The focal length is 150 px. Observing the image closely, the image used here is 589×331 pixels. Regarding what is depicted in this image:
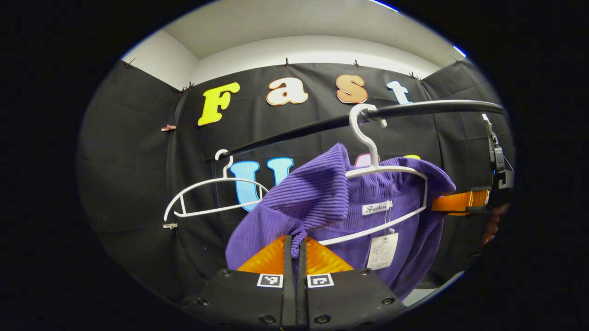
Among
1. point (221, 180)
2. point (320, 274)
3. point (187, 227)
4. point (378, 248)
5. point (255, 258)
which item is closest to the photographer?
point (320, 274)

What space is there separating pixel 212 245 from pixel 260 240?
0.907m

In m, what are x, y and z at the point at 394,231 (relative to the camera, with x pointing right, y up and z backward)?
(0.160, -0.116, -0.174)

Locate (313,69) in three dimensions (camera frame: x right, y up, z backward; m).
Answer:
(0.124, 0.724, -0.741)

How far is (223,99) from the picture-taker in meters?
0.736

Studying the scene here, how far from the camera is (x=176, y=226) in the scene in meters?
0.640

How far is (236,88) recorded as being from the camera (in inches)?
29.18

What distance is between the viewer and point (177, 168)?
715 mm

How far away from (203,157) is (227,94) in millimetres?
461

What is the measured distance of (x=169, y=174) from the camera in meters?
0.683

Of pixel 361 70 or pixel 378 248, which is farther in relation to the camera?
pixel 361 70

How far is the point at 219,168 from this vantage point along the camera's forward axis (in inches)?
28.16

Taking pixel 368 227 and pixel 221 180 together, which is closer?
pixel 368 227

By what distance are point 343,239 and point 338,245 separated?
0.016m

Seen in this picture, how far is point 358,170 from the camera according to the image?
0.162 meters

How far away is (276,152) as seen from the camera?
71.0 cm

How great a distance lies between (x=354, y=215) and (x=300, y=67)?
0.994 meters

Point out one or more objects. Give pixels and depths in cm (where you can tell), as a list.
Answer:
- white hanger (374, 168)
- paper tag (382, 250): 16.9 cm
- empty hanger (207, 197)
- black rail (322, 123): 20.0 cm
- purple ribbed sweater (331, 202): 12.7 cm
